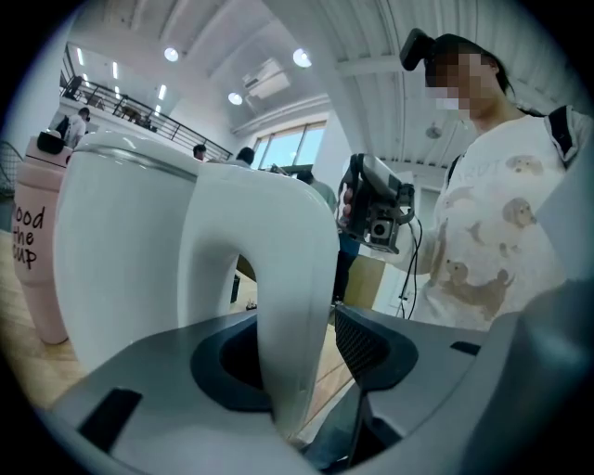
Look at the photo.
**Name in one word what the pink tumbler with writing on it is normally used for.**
Drinking

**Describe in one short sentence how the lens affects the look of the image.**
The wide fisheye view bends straight lines and leaves the corners dark.

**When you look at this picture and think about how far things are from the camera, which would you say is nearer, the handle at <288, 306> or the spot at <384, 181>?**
the handle at <288, 306>

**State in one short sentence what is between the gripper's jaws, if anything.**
The curved handle of a glossy white container is between the jaws.

